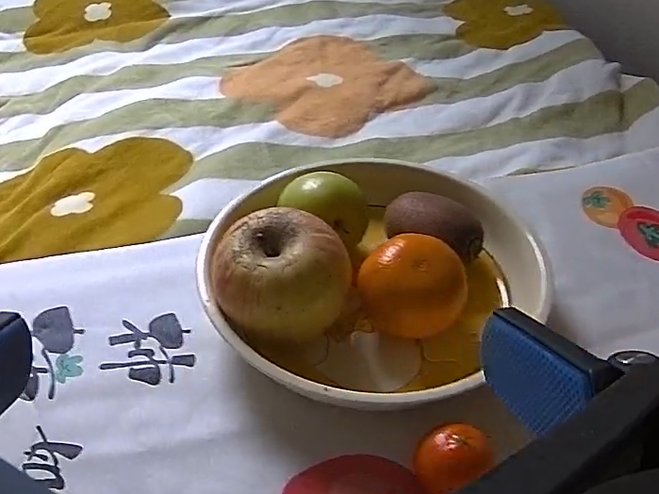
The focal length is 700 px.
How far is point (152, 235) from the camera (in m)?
0.726
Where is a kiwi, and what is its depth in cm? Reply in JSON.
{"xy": [436, 217], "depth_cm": 40.7}
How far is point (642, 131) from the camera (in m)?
0.848
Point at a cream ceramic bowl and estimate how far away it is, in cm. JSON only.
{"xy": [515, 251], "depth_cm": 40.6}
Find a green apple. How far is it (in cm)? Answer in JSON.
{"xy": [326, 195], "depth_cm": 41.2}
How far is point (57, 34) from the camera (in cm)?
119.4
